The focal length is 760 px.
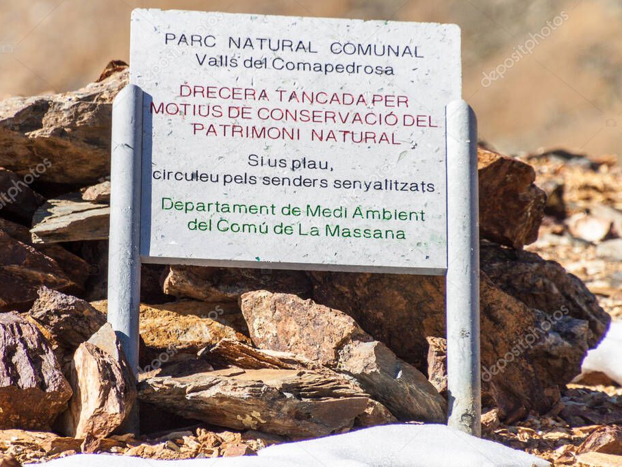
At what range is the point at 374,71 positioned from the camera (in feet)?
15.8

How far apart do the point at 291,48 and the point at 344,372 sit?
205cm

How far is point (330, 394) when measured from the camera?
4238 mm

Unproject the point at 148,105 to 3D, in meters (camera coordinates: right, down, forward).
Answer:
(-1.00, -0.78, 4.65)

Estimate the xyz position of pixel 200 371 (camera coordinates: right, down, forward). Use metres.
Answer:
(-0.65, 0.80, 4.41)

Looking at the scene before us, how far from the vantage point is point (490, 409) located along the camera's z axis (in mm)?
5094

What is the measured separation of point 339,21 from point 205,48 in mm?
873

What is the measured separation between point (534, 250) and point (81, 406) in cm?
1178

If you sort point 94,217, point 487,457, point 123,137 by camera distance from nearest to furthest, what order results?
1. point 487,457
2. point 123,137
3. point 94,217

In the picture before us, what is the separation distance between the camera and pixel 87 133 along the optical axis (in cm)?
585

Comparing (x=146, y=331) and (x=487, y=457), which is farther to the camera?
(x=146, y=331)

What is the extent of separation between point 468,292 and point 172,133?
2.05m

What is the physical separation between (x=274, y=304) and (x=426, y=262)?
102cm

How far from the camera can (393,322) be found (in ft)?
17.7

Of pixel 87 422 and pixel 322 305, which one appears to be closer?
pixel 87 422

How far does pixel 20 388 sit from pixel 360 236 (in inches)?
81.5

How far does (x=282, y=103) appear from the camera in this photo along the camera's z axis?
15.4ft

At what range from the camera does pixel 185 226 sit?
14.8 feet

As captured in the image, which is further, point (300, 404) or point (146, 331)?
point (146, 331)

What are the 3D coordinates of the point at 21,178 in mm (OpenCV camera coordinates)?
(-2217, -422, 5811)

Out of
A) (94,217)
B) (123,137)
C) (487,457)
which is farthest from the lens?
(94,217)

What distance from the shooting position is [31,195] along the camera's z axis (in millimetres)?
5685

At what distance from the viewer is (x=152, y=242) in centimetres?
450
